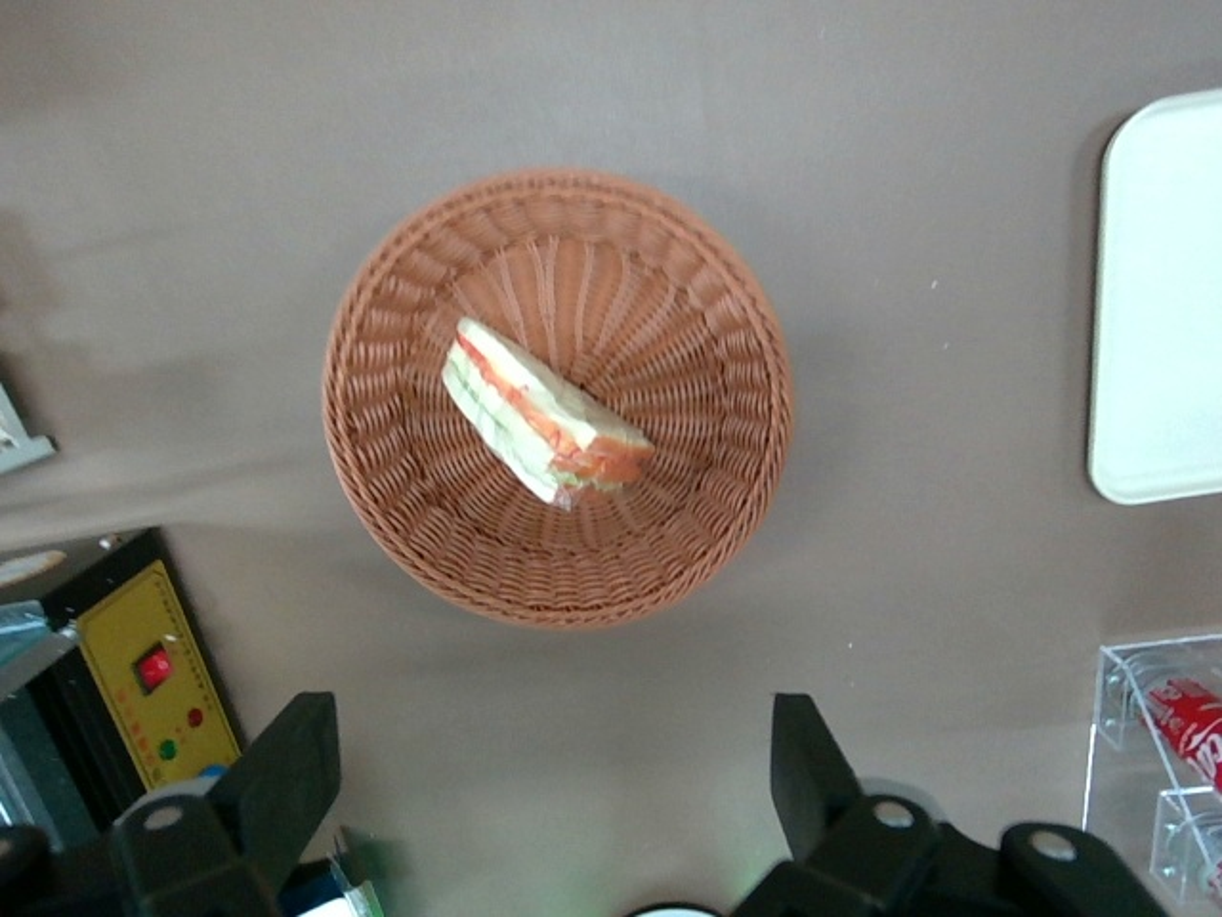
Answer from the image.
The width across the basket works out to 29.0 cm.
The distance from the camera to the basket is 47.8 cm.
